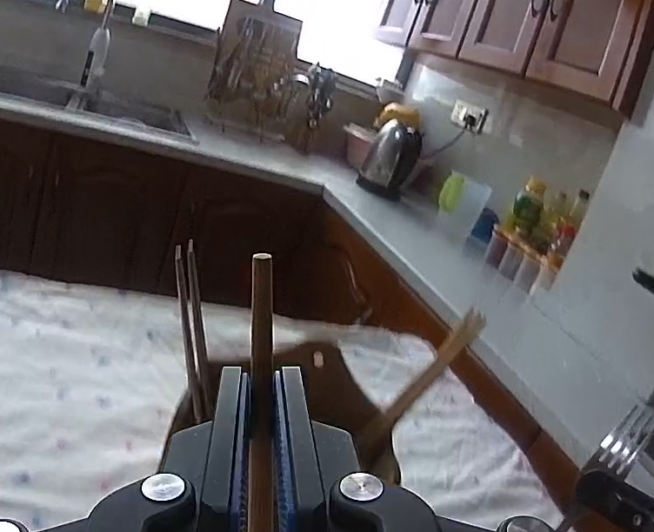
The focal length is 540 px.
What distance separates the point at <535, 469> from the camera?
69.1 cm
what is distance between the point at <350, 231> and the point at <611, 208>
60.7 cm
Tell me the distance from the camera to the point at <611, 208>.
99.8 cm
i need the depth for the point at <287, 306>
151.4 cm
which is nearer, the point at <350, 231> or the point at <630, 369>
The point at <630, 369>
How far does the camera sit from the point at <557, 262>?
117.8 cm
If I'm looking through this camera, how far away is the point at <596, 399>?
77.8 cm
